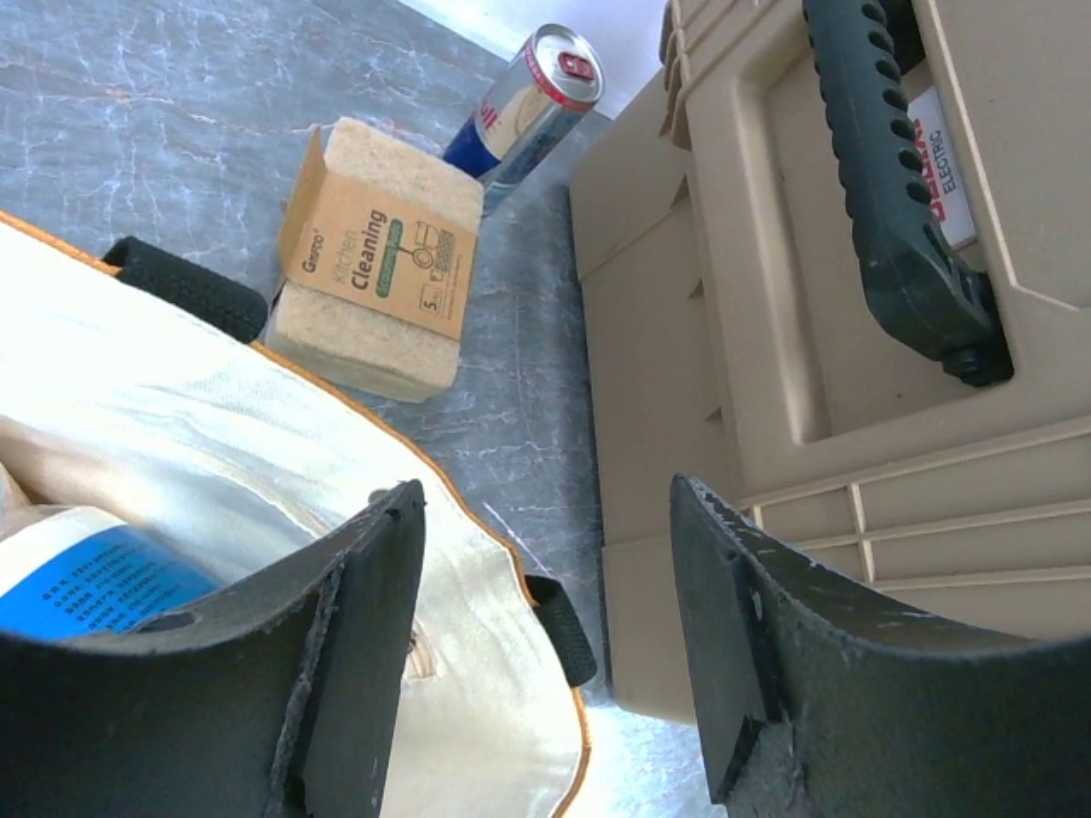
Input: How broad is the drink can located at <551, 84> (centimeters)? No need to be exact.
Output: It's about 5 cm across.
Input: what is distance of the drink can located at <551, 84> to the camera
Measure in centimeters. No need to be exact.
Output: The camera is 37 cm from the drink can located at <551, 84>.
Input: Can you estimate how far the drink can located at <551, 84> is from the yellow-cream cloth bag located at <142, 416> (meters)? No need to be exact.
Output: Somewhere around 0.29 m.
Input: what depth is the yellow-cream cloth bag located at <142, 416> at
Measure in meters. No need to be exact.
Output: 0.18 m or so.
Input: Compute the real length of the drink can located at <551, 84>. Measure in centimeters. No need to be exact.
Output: Around 11 cm long.
